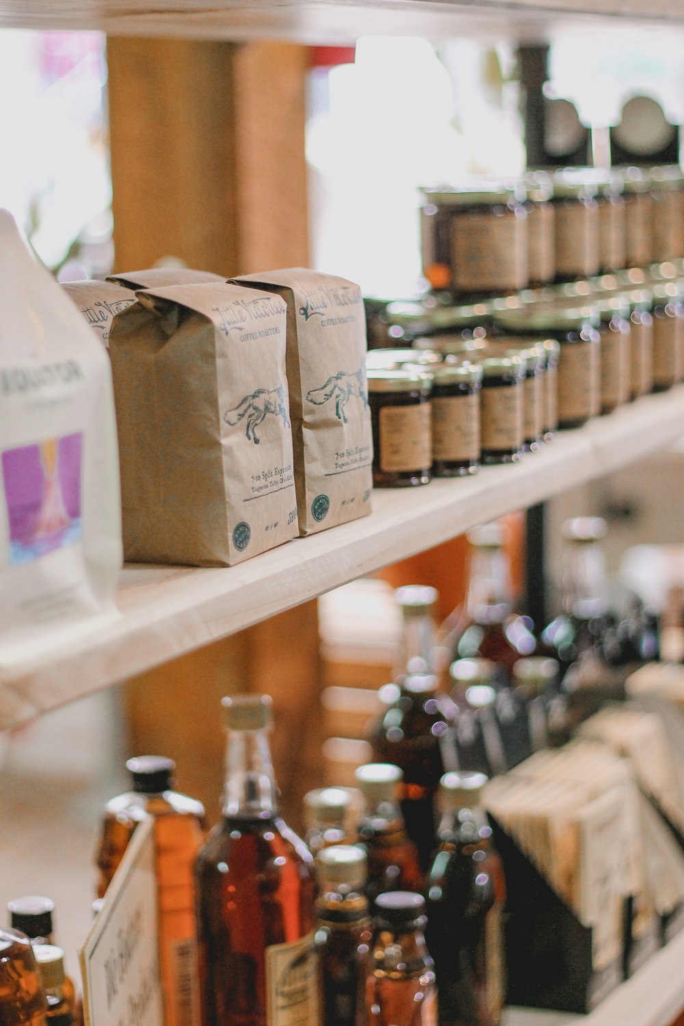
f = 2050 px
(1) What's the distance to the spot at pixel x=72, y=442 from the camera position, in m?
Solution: 1.22 meters.
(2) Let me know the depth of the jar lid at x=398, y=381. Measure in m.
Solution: 1.59 meters.
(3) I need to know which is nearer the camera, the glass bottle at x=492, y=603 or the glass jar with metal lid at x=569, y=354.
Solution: The glass jar with metal lid.
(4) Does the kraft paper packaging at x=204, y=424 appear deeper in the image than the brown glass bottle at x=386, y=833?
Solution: No.
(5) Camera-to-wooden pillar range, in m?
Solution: 2.22 meters.
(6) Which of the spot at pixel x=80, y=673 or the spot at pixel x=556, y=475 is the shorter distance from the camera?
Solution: The spot at pixel x=80, y=673.
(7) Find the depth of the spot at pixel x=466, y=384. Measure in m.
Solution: 1.65 meters.
